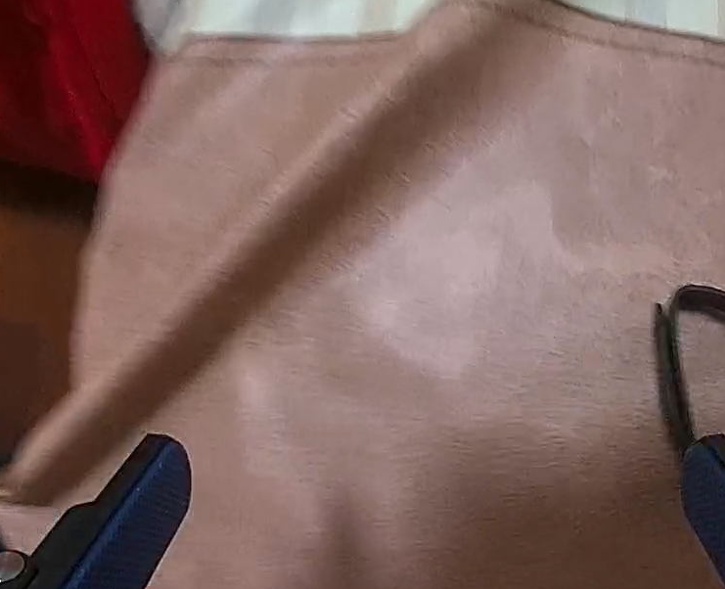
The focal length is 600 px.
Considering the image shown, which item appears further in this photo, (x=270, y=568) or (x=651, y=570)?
(x=270, y=568)

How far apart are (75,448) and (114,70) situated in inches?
8.36

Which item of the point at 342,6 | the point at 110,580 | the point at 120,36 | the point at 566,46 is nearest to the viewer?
the point at 110,580

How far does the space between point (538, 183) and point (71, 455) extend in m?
0.193

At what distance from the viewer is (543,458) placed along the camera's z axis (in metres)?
0.173

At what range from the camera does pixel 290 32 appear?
0.213 m

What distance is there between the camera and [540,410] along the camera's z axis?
176 mm

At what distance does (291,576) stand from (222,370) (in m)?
0.074

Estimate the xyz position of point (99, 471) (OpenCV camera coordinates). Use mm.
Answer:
(-101, 67, 205)

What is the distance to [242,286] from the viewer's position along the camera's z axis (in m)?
0.196

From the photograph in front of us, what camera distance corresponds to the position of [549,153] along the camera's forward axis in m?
0.184

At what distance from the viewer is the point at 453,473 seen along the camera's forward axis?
179mm

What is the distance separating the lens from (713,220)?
169 millimetres

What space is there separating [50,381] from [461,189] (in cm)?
73.1

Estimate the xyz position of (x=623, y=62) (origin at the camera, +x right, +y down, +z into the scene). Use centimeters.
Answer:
(8.9, -8.0, 18.1)

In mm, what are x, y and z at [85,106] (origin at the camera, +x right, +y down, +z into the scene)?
(-189, -123, 360)

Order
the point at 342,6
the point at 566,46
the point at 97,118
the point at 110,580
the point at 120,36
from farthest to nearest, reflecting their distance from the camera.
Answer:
the point at 97,118, the point at 120,36, the point at 342,6, the point at 566,46, the point at 110,580

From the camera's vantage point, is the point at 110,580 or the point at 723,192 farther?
the point at 723,192

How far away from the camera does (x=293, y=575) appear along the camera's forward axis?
0.186m

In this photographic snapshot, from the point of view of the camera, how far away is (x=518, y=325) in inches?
7.12

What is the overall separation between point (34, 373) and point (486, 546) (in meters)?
0.758

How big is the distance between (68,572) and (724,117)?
0.219 m
